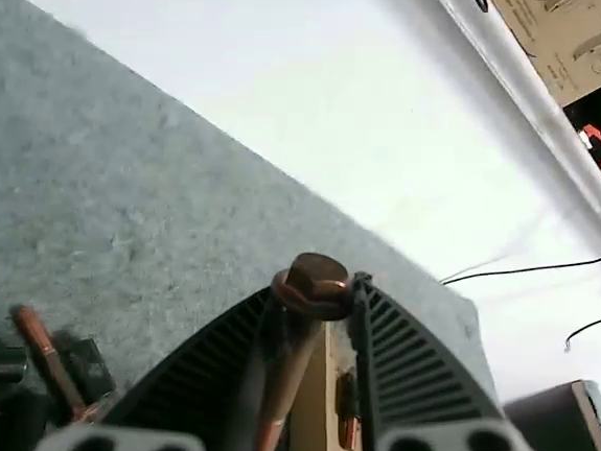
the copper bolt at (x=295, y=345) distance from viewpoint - 13.2 cm
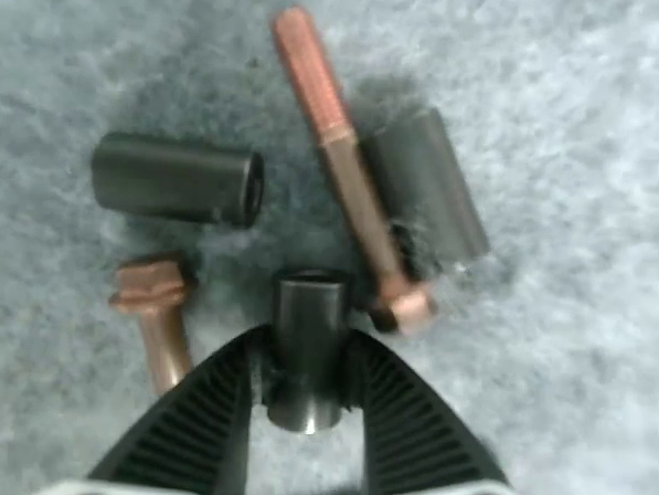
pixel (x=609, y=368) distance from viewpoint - 11.9 cm
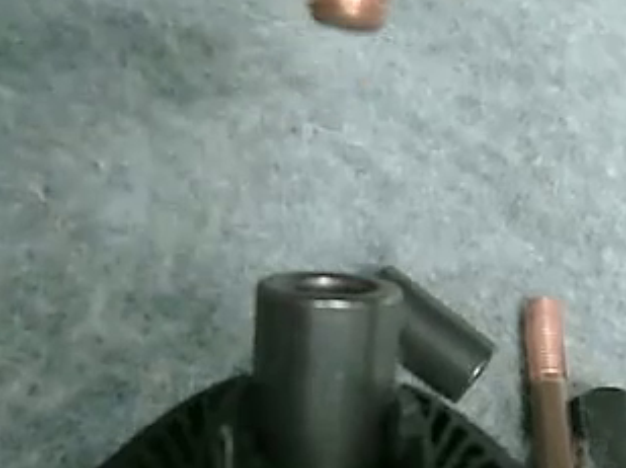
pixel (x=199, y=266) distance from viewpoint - 22.2 cm
